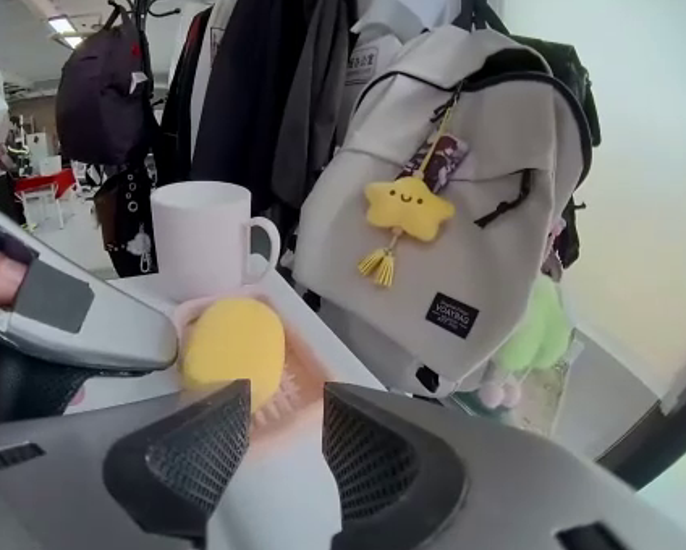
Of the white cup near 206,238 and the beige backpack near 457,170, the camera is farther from the beige backpack.
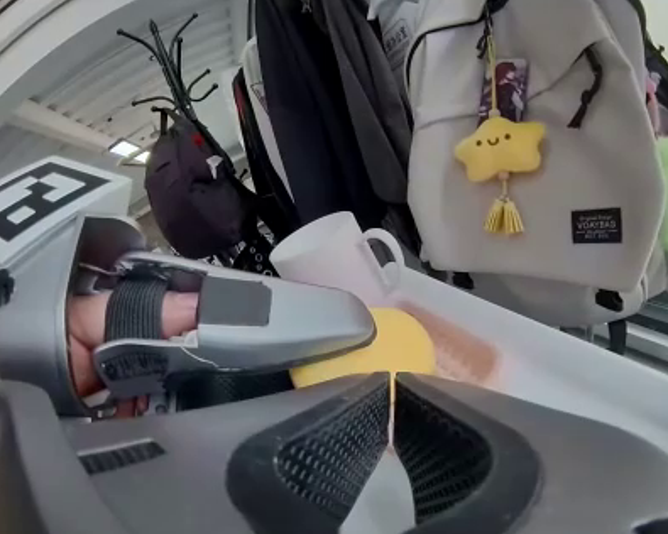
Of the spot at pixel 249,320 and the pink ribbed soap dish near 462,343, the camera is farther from the pink ribbed soap dish near 462,343.
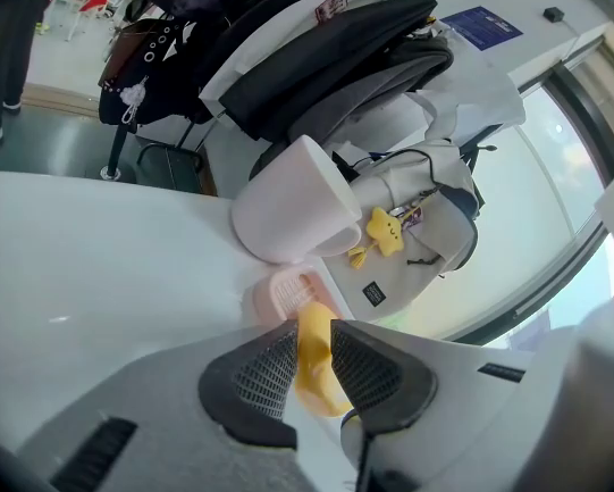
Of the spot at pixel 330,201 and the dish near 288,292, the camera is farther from the dish near 288,292.
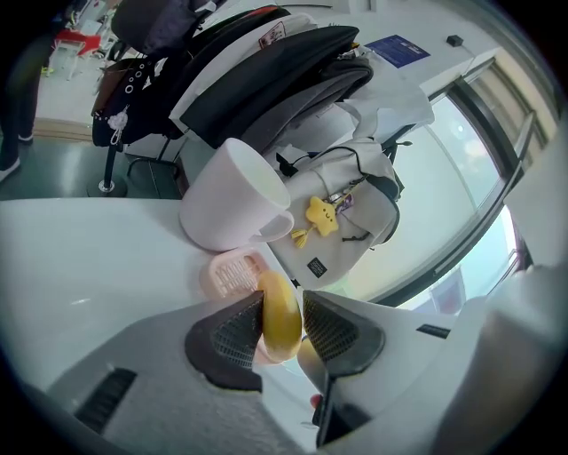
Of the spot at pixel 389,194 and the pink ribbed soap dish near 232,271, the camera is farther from the spot at pixel 389,194.
